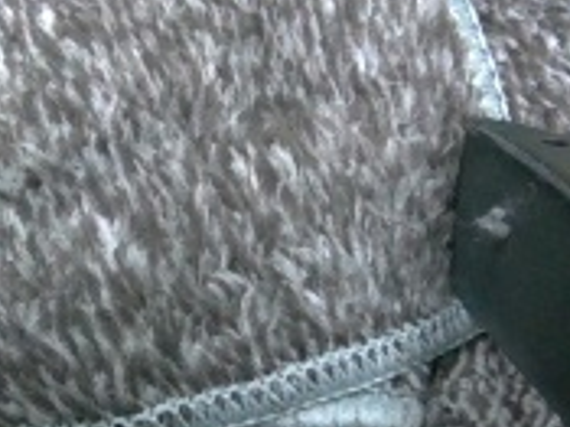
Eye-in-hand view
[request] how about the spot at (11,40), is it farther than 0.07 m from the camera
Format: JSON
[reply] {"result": true}
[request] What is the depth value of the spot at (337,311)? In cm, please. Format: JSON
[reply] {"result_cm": 10.1}
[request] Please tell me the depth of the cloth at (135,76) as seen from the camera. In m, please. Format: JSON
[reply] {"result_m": 0.101}
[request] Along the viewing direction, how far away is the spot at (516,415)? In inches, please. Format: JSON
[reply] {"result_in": 4.1}
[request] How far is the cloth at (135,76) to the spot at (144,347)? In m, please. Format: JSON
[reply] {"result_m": 0.039}
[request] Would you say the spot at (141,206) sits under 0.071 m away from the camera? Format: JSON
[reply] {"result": false}
